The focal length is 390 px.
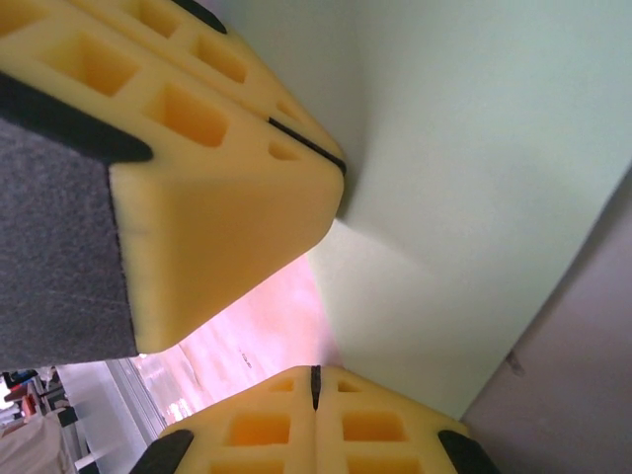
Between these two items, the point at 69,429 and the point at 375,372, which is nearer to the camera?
the point at 375,372

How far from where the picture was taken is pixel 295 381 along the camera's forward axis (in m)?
0.082

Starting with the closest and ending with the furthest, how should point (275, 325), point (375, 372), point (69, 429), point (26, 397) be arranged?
point (375, 372) → point (275, 325) → point (69, 429) → point (26, 397)

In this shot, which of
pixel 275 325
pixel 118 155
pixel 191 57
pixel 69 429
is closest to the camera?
pixel 118 155

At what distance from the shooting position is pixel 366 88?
0.064 meters

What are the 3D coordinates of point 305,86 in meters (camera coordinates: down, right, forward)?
(-0.030, -0.002, 0.074)

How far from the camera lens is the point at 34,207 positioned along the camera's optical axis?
0.039 metres

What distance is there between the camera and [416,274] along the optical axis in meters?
0.066

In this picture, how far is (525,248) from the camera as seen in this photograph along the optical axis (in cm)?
5.2

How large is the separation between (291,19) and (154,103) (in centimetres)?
3.8

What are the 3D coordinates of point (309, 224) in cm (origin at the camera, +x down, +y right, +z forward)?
(-0.3, -0.1, 6.7)

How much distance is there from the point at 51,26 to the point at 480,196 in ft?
0.188

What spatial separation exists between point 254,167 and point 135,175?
0.016m

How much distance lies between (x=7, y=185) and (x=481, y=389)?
0.226 ft

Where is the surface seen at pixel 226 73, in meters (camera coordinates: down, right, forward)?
(-0.031, -0.017, 0.072)

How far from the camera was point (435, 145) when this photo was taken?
58 mm

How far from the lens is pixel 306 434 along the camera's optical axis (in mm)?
63

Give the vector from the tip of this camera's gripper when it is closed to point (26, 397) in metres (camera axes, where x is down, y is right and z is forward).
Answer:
(0.981, -1.888, 2.407)

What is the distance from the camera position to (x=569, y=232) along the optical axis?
0.048 m

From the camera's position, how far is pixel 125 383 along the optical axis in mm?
286

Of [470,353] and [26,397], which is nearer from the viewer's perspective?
[470,353]

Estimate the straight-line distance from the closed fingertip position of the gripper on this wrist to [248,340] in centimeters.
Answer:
3.4

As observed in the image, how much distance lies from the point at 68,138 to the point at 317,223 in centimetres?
4.1

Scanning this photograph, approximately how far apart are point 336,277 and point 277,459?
36mm

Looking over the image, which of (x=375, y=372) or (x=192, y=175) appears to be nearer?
(x=192, y=175)

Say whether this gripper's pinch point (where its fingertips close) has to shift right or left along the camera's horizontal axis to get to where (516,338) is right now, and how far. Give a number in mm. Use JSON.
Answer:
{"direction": "right", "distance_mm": 29}

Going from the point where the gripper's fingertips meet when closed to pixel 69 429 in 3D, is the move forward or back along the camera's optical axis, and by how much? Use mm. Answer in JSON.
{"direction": "forward", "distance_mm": 584}
